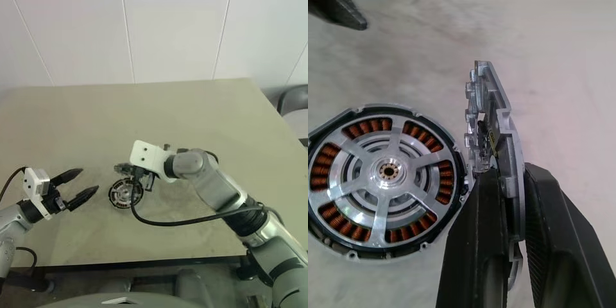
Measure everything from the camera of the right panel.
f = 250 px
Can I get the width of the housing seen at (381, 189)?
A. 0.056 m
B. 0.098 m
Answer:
B
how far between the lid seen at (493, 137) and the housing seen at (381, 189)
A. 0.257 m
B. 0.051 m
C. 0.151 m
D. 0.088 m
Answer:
D
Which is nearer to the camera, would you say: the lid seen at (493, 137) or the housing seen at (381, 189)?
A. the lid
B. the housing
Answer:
A
